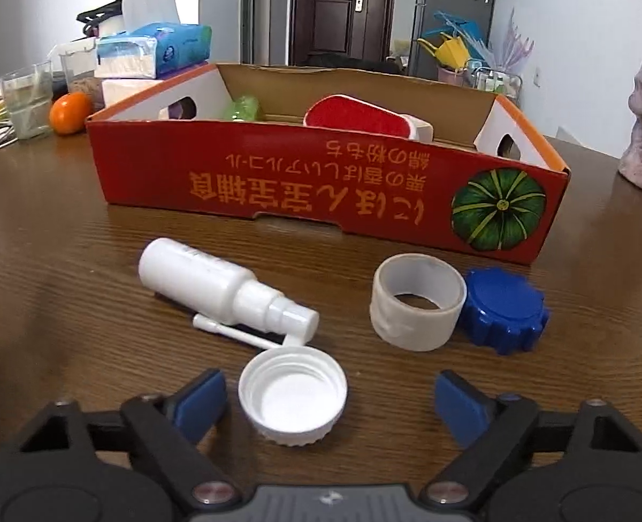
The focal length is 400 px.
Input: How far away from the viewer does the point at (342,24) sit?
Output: 4.000 metres, roughly.
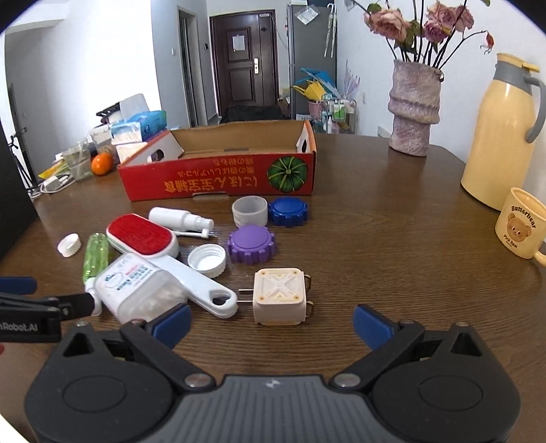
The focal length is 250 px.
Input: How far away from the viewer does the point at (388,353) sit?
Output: 0.067 metres, roughly.
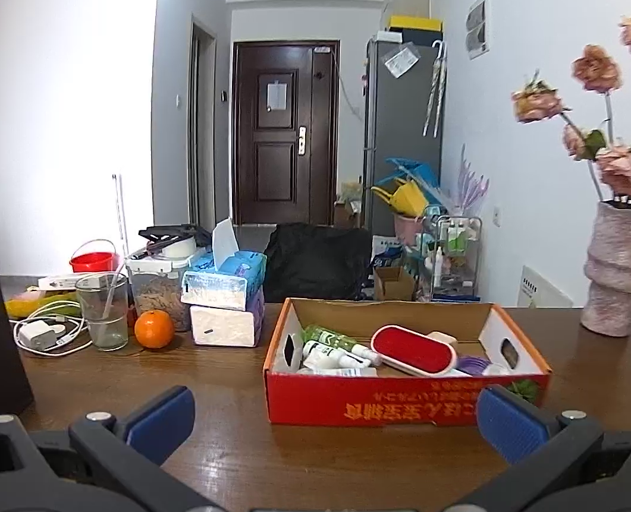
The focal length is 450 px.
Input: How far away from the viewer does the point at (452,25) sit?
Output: 2.697 metres, roughly.
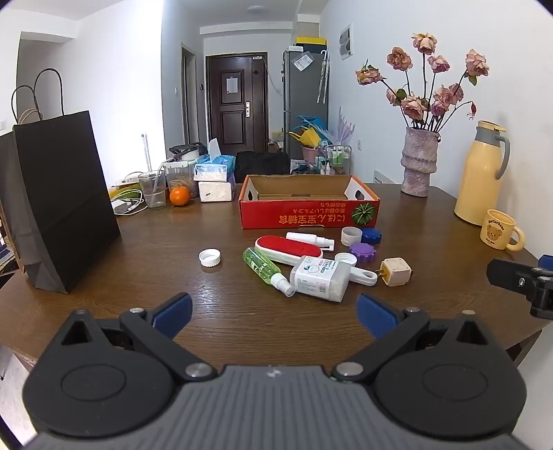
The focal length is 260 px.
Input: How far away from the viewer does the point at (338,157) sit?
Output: 2.186 metres, roughly.
